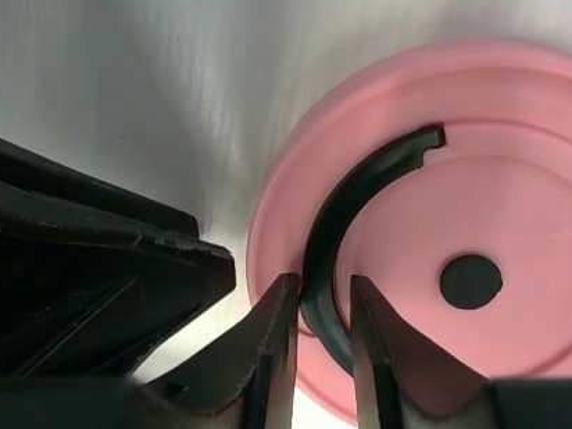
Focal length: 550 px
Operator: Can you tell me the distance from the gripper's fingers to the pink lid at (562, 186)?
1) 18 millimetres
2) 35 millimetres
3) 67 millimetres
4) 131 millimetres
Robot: 3
